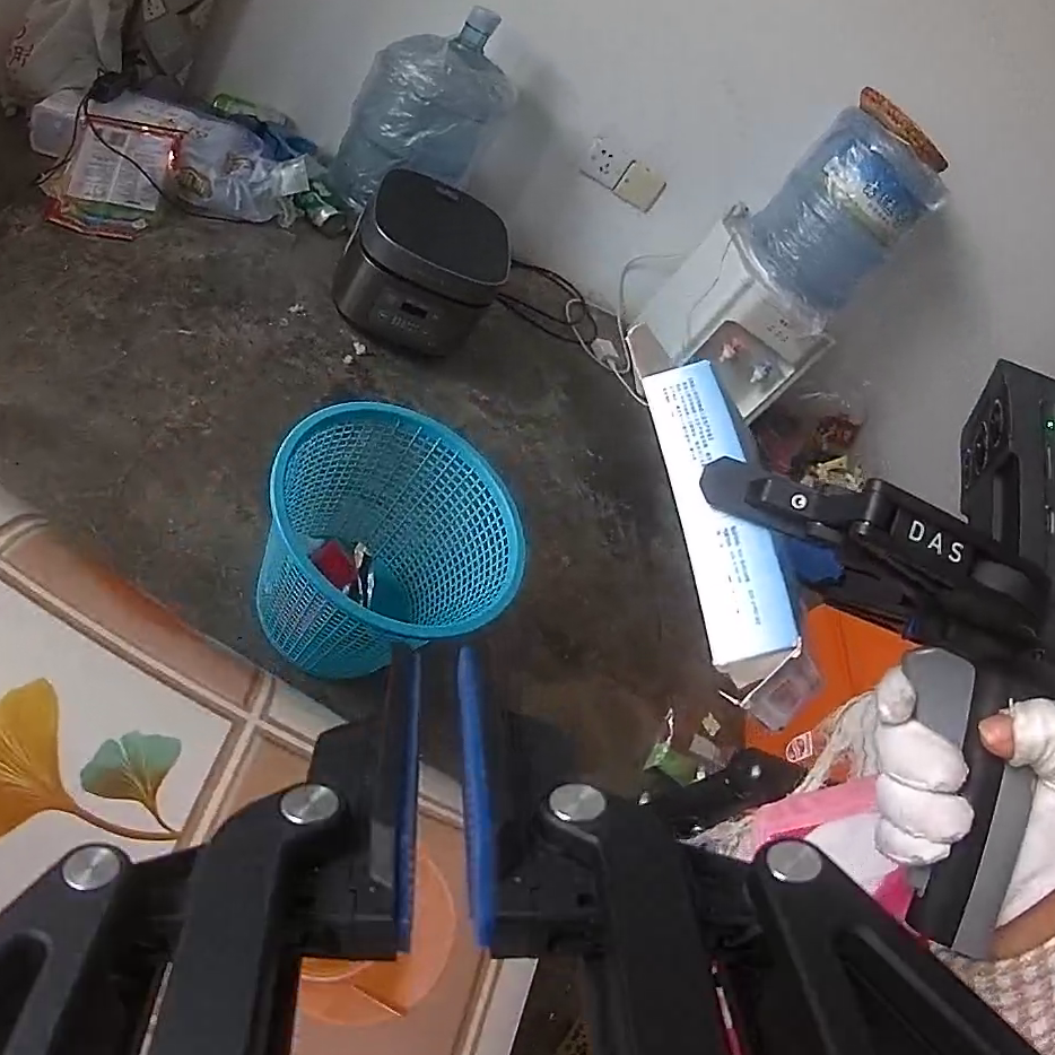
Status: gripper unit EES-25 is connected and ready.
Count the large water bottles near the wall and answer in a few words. Two large bottles
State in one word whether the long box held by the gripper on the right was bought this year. Unknown
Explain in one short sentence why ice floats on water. Ice floats because it is less dense than liquid water.
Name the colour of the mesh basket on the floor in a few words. Bright blue, slightly turquoise
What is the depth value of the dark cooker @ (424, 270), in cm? 95.2
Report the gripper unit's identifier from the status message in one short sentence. The gripper unit's identifier is EES-25.
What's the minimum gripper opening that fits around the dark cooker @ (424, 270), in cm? 23.2
